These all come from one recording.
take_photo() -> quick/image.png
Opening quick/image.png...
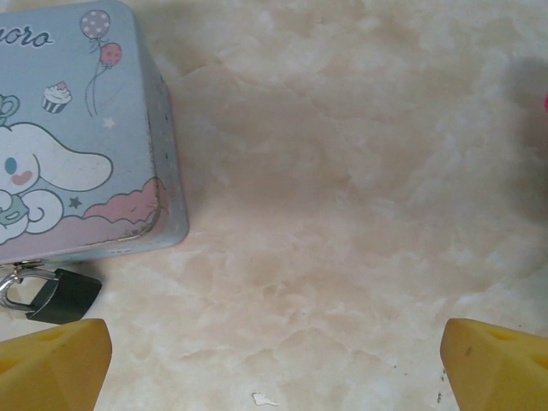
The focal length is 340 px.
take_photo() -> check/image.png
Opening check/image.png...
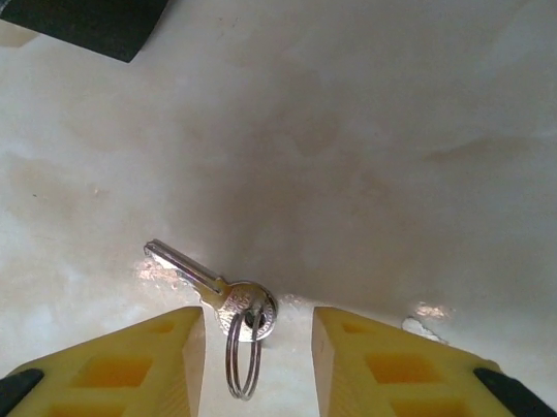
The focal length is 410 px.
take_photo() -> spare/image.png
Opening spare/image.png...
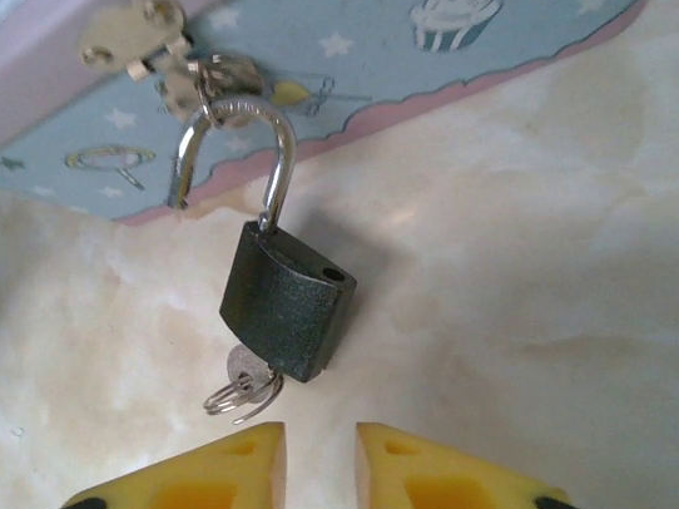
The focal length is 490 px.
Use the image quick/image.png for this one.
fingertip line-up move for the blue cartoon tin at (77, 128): 0.096 meters to the left / 0.037 meters up
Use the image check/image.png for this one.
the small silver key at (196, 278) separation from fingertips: 0.025 meters
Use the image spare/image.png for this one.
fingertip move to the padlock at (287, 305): 0.008 meters to the left / 0.014 meters up / 0.030 meters forward
